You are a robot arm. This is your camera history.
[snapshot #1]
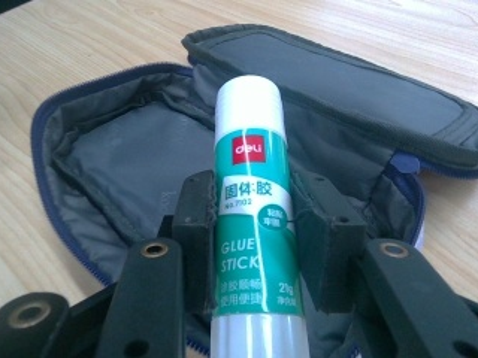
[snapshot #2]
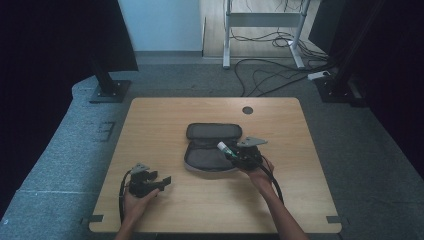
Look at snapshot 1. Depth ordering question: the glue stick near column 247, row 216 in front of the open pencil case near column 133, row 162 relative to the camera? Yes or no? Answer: yes
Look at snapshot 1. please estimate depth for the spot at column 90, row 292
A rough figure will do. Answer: 0.17 meters
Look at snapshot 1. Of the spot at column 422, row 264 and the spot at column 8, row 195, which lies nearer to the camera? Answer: the spot at column 422, row 264
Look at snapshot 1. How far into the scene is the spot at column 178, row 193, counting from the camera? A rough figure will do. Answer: 0.20 meters
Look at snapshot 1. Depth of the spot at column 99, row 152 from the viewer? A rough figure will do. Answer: 0.21 meters
